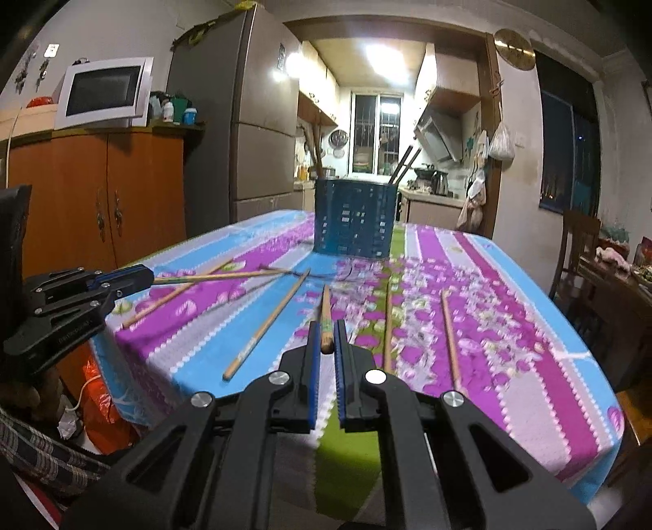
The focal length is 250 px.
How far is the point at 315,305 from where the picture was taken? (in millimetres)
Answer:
294 mm
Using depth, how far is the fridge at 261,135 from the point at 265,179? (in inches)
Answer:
9.0 in
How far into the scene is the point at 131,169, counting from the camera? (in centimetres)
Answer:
65.0 cm
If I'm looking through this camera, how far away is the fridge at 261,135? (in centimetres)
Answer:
103.9 cm
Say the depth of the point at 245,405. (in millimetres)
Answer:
64 mm
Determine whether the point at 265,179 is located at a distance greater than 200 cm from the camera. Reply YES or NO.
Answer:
NO
